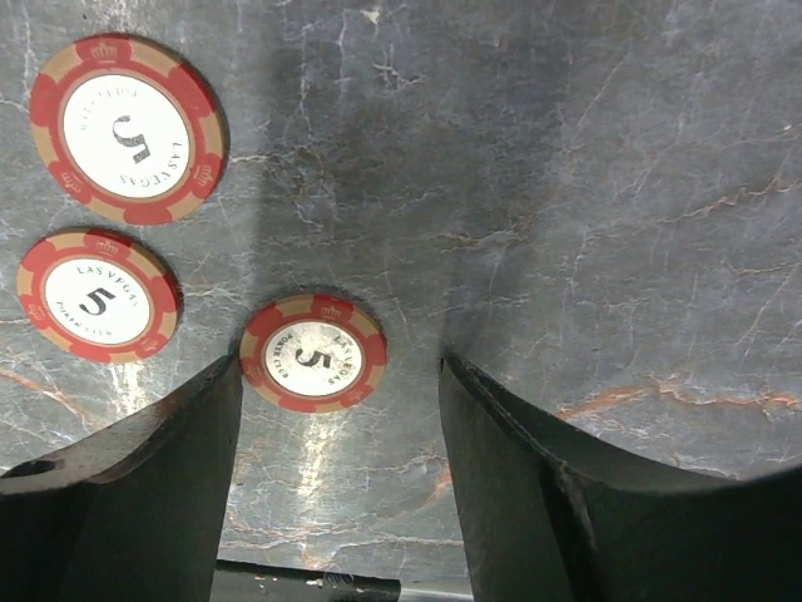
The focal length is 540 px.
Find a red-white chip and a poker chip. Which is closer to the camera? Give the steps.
Red-white chip: pixel (98, 287), depth ≈ 13.5 cm
Poker chip: pixel (123, 107), depth ≈ 11.0 cm
Comparison: 11.0 < 13.5
Closer: poker chip
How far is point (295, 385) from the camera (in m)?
0.15
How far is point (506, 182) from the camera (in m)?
0.12
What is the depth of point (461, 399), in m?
0.12
